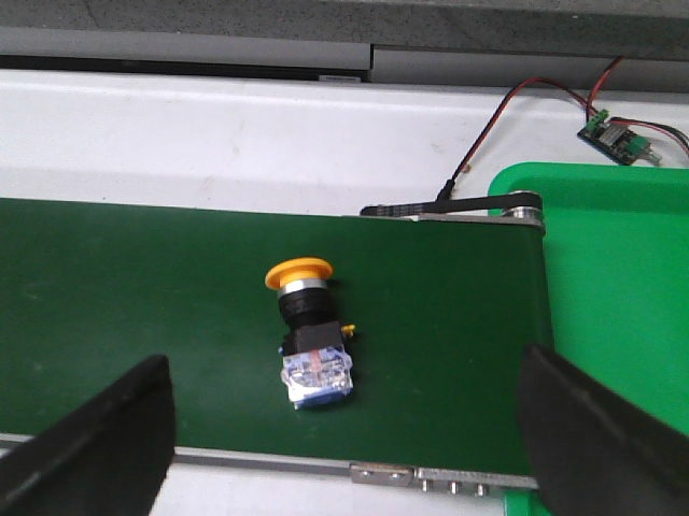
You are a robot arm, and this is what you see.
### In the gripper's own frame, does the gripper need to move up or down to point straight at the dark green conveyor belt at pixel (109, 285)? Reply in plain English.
To aim directly at the dark green conveyor belt at pixel (109, 285), the end effector must shift, in its own frame, down.

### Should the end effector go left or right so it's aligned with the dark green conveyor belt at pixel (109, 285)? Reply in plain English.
Aligning the TCP with the dark green conveyor belt at pixel (109, 285) requires a shift to the left.

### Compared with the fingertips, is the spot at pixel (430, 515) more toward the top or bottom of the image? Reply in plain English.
The spot at pixel (430, 515) is closer to the bottom edge than the fingertips.

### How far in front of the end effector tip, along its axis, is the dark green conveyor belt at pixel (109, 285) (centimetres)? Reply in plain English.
Depth-wise, along the approach, the dark green conveyor belt at pixel (109, 285) lies in front of the fingers by 19.3 cm.

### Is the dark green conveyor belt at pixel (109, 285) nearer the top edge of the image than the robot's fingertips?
Yes.

